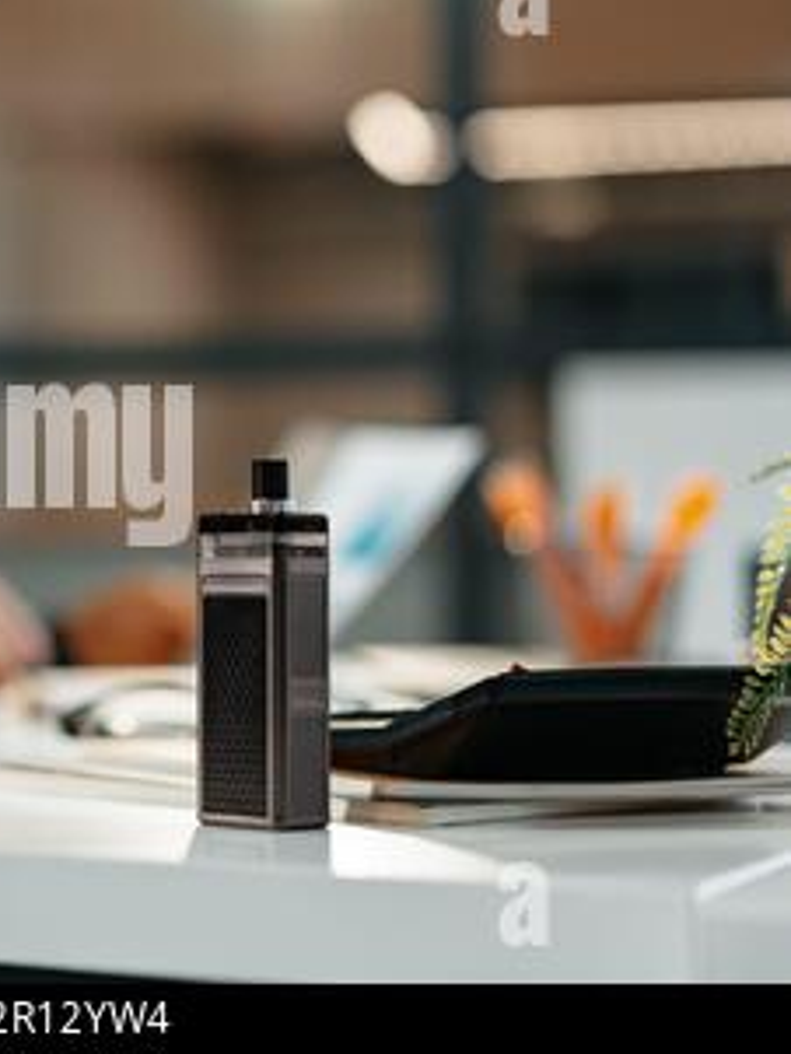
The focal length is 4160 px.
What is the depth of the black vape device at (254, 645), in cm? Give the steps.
Opposite edges: (263, 458), (261, 829)
Actual size: about 9.8 cm
Apparent size = sqrt((263 - 261)^2 + (829 - 458)^2) = 371 px
Distance = focal length * actual size / apparent size = 4160 * 9.8 / 371 = 109.9 cm
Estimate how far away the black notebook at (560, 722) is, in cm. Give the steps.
Opposite edges: (331, 722), (782, 722)
Actual size: about 11.9 cm
Apparent size = 782 - 331 = 451 px
Distance = focal length * actual size / apparent size = 4160 * 11.9 / 451 = 109.8 cm
